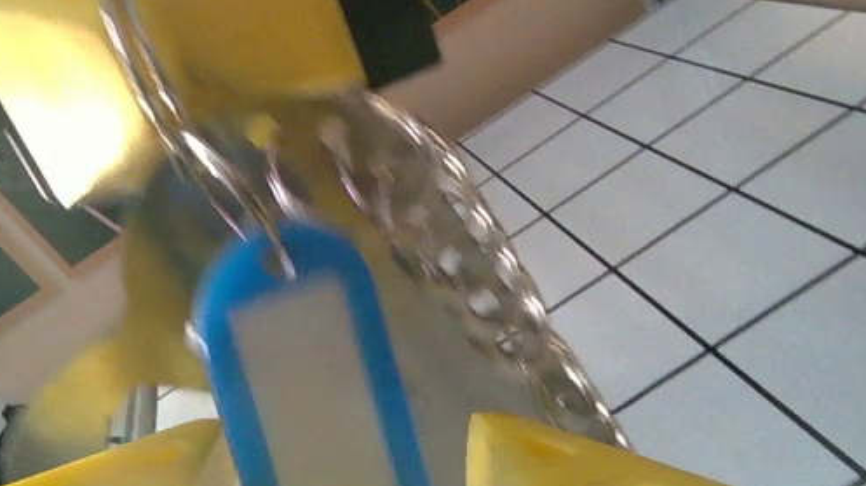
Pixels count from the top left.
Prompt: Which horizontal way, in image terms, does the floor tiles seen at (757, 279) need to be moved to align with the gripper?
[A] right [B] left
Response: B

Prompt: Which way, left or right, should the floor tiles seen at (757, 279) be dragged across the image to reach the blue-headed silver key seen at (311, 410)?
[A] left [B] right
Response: A

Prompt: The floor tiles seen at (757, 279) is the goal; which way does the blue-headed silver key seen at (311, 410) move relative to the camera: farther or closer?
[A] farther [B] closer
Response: A

